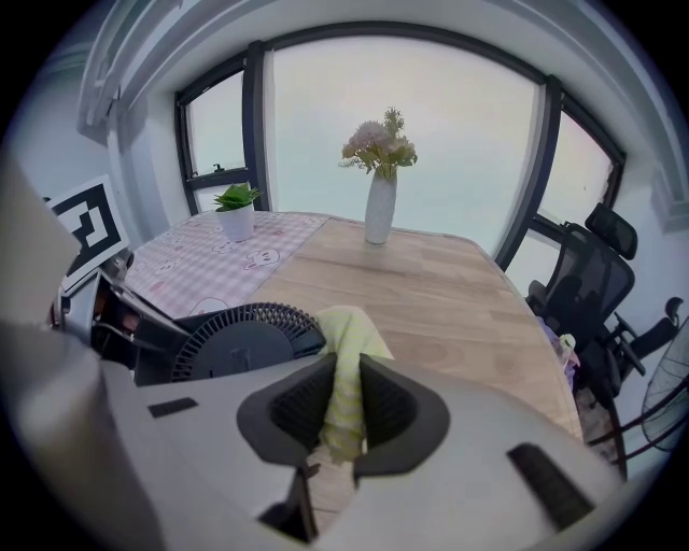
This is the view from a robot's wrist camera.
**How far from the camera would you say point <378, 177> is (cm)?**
35.0 cm

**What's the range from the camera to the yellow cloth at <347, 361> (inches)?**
3.8 in

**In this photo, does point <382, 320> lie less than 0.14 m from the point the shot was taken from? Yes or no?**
No

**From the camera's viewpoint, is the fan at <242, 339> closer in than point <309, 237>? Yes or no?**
Yes

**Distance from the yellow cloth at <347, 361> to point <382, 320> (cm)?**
15.5 cm

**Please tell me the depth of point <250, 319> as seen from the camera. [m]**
0.134 m

